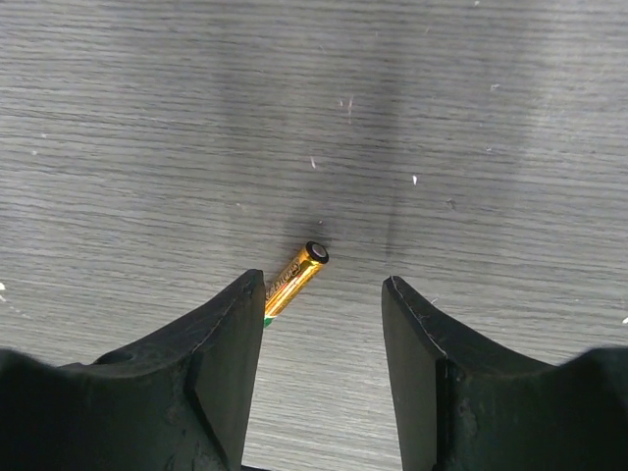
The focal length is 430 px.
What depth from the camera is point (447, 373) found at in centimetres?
6.7

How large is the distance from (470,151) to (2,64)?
6.40 inches

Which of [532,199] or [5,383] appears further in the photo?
[532,199]

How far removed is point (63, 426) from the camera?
43mm

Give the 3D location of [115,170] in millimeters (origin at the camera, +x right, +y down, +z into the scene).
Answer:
(-74, -24, 161)

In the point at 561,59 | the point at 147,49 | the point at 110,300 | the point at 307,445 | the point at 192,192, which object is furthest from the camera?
the point at 307,445

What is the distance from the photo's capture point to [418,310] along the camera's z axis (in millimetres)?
106

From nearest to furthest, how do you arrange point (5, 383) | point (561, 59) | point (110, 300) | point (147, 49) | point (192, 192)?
point (5, 383) → point (561, 59) → point (147, 49) → point (192, 192) → point (110, 300)

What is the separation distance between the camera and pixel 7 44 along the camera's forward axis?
14.7cm

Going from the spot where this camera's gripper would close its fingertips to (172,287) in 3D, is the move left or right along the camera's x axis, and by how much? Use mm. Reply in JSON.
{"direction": "left", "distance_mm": 63}

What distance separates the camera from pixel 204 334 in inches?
3.56

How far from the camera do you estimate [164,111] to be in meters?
0.147

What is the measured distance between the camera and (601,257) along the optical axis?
0.460ft

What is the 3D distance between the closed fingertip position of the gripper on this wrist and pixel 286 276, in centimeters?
1.7

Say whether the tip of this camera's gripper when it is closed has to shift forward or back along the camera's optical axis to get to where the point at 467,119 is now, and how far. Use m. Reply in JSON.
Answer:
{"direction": "back", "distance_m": 0.020}

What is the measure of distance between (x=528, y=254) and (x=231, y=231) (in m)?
0.109

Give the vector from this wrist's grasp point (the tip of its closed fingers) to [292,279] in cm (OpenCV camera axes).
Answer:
(-1.1, -0.1, 0.9)

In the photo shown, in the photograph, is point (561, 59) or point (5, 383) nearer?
point (5, 383)

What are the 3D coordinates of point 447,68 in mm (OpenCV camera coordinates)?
(40, -50, 124)

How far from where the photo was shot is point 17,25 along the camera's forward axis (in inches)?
5.64

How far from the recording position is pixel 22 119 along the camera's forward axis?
6.26 inches

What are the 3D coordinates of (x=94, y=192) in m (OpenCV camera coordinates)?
(-0.085, -0.017, 0.168)

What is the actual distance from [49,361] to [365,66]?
21.1 cm

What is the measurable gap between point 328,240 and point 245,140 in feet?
0.151

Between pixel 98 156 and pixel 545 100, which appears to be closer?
pixel 545 100

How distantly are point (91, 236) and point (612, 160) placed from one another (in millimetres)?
192

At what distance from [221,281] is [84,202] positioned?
6.2 centimetres
